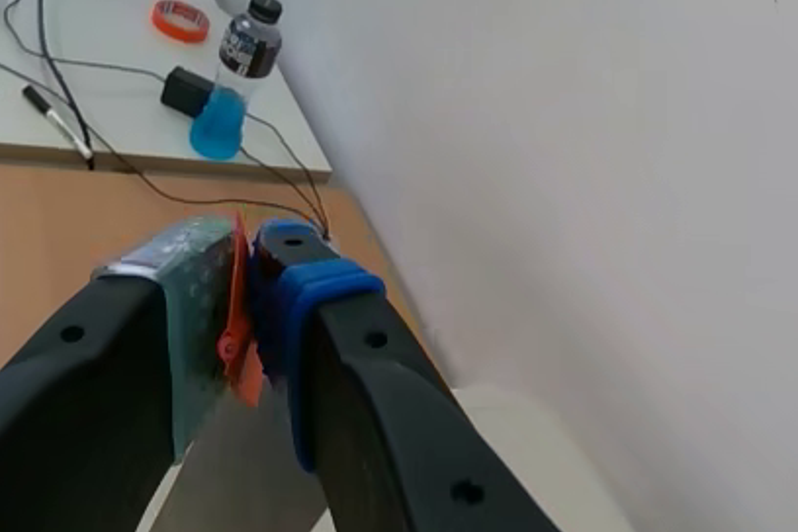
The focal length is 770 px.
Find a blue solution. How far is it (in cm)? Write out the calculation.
Location: (220, 126)
Edge pixels: (212, 159), (223, 89)
Apparent span = sqrt((223 - 212)**2 + (159 - 89)**2) = 71 px
Actual span ~ 9.2 cm
Distance = focal length * actual span / apparent span = 770 * 9.2 / 71 = 99.8 cm
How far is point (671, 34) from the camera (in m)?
0.67
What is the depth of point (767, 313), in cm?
59.3
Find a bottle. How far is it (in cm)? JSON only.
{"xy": [251, 49], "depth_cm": 90.4}
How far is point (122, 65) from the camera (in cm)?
107.4
